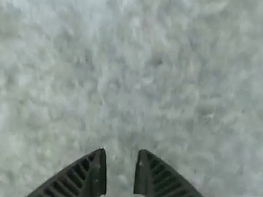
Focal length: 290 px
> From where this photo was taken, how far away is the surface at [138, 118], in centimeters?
14.2 cm from the camera.
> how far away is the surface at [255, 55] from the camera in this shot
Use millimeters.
Maybe 155 mm.
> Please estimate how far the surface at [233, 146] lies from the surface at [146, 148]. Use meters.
I get 0.044 m.
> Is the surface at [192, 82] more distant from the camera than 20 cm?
no
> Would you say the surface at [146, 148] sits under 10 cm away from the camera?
no
